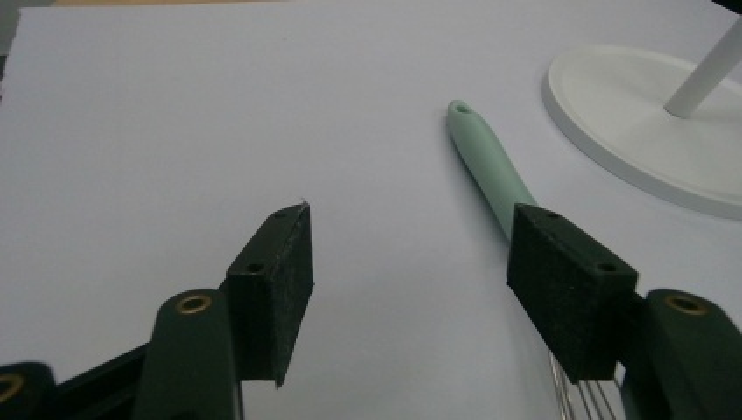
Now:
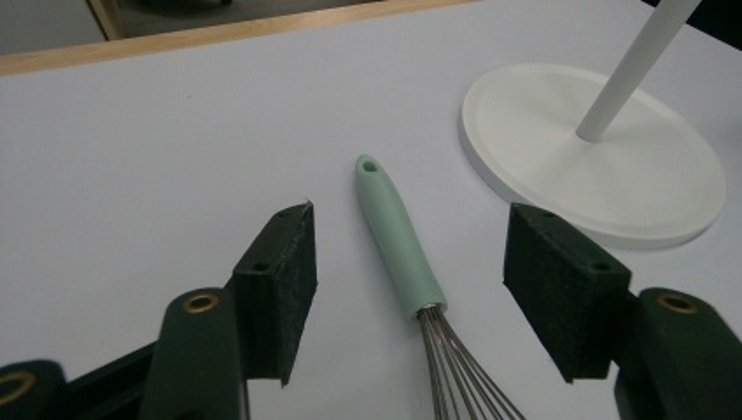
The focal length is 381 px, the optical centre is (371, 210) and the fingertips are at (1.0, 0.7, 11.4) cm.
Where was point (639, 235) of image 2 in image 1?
[736, 202]
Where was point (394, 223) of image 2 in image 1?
[493, 154]
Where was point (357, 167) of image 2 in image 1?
[450, 110]
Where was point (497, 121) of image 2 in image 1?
[584, 90]
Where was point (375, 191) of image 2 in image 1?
[470, 128]
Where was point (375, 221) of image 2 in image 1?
[471, 153]
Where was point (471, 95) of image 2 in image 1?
[556, 66]
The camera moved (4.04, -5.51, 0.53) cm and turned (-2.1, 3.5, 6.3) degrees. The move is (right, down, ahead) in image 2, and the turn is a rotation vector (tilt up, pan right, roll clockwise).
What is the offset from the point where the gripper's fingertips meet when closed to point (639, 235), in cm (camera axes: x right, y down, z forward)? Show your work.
Match in image 1: (736, 202)
Lens distortion: small
With the camera's turn undone = (736, 202) rotated by (2.1, -3.5, -6.3) degrees = (691, 152)
Parallax in y = 152 − 235 = -83 px
Pixels from centre = 152 − 210 = -58 px
Depth = (focal length × move down − pixels from centre × move ahead) / parallax = (381 × (-5.51) − (-58) × 0.53) / (-83) = (-2099.31 − (-30.74)) / (-83) = -2068.57 / (-83) = 24.9 cm
Right of the camera ≈ 17.7 cm
Down from the camera ≈ 1.7 cm
Offset = (right, down, depth) − fingertips = (17.7, 1.7, 24.9) − (1.0, 0.7, 11.4) = (16.7, 1.0, 13.5) cm
Would the fingertips close on that exact spot? no
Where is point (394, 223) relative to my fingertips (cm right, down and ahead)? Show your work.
Match in image 1: (493, 154)
Lens distortion: small
With the camera's turn undone = (493, 154) rotated by (2.1, -3.5, -6.3) degrees = (461, 129)
Parallax in y = 129 − 223 = -94 px
Pixels from centre = 129 − 210 = -81 px
Depth = (focal length × move down − pixels from centre × move ahead) / parallax = (381 × (-5.51) − (-81) × 0.53) / (-94) = (-2099.31 − (-42.93)) / (-94) = -2056.38 / (-94) = 21.9 cm
Right of the camera = (x − centre x) × depth / focal length = (394 − 371) × 21.9 / 381 = 1.3 cm
Down from the camera = (y − centre y) × depth / focal length = (223 − 210) × 21.9 / 381 = 0.7 cm
Offset = (right, down, depth) − fingertips = (1.3, 0.7, 21.9) − (1.0, 0.7, 11.4) = (0.3, 0.0, 10.5) cm
Would the fingertips close on that exact spot? no
